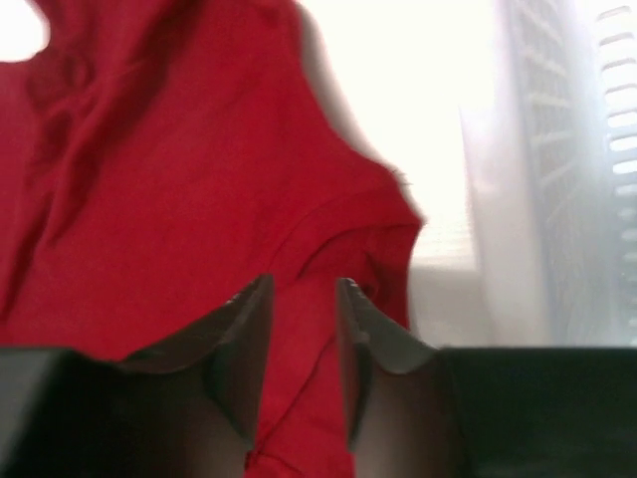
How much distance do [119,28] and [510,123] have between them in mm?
249

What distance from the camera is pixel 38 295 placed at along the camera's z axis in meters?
0.362

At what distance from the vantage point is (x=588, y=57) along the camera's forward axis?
0.494ft

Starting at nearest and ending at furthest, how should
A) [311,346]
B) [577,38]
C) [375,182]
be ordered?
1. [577,38]
2. [375,182]
3. [311,346]

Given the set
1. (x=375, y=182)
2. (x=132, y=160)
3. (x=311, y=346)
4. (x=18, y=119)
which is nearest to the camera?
(x=375, y=182)

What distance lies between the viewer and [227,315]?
104 millimetres

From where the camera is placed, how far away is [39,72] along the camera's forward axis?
292mm

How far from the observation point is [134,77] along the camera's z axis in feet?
0.815

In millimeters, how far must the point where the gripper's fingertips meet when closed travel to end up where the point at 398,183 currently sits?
85

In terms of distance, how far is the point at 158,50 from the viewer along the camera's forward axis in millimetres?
241

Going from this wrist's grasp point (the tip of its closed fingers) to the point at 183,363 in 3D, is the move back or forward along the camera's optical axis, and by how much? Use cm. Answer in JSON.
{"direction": "back", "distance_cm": 8.1}

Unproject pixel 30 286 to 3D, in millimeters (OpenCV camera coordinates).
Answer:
(-273, 39, 364)

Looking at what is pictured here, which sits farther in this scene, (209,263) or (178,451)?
(209,263)

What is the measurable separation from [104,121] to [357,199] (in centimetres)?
18.6

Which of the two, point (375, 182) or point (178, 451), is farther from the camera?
point (375, 182)

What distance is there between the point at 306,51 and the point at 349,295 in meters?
0.148

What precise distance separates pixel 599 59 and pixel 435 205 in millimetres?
86

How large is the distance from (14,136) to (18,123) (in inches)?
0.50

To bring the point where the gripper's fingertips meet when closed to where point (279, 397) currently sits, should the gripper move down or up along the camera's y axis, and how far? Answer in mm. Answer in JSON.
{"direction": "down", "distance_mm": 82}

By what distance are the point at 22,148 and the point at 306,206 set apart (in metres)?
0.258

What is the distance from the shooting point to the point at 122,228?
293 mm

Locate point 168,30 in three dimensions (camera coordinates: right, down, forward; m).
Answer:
(-0.092, -0.131, 0.235)

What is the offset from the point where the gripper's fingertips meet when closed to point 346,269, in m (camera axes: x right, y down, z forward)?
(0.022, -0.003, 0.071)

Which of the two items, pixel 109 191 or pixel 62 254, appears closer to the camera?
pixel 109 191

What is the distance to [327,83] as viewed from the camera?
0.676ft

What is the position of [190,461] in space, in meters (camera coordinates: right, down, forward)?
(-0.022, 0.038, 0.067)

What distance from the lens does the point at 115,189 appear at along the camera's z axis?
0.285 metres
